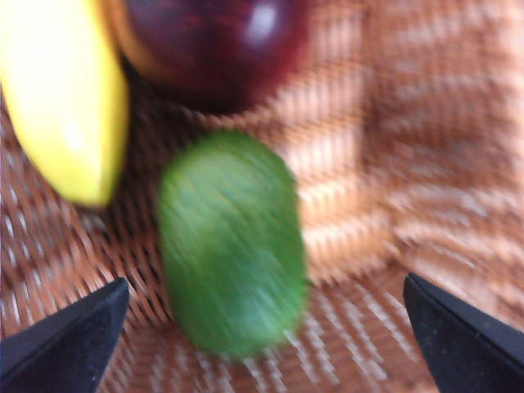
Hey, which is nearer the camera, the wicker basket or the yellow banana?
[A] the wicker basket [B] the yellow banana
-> B
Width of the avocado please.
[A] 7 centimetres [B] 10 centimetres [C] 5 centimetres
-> C
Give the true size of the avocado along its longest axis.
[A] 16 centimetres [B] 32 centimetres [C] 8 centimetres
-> C
